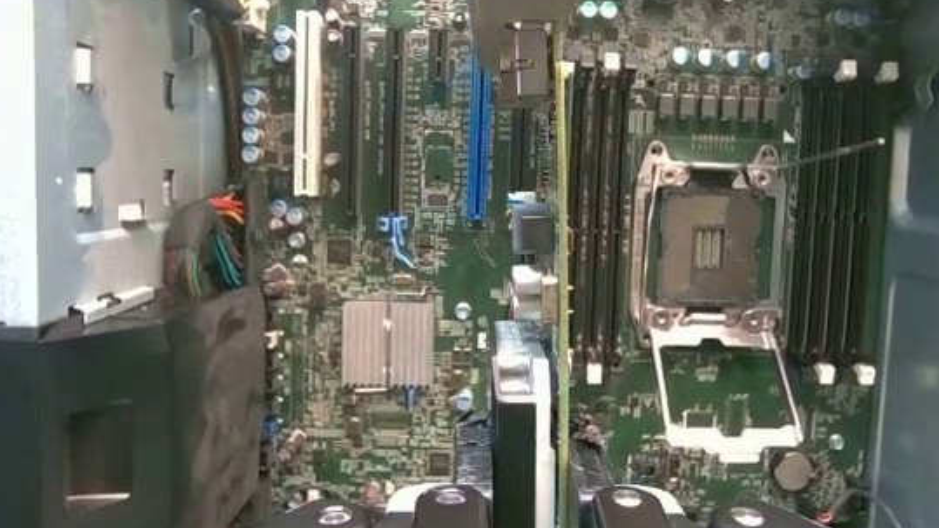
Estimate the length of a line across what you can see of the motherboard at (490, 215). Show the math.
Physical size ~ 30.5 cm
Edges: (269, 219), (884, 209)
Size in pixels = sqrt((884 - 269)**2 + (219 - 209)**2) = 615 px
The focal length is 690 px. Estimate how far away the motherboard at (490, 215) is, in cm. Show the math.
Depth = focal length * physical size / size in pixels = 690 * 30.5 / 615 = 34.2 cm
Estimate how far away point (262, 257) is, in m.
0.329
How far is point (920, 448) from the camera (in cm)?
31.4
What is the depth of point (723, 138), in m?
0.339
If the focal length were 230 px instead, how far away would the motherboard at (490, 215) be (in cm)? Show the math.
Depth = focal length * physical size / size in pixels = 230 * 30.5 / 615 = 11.4 cm
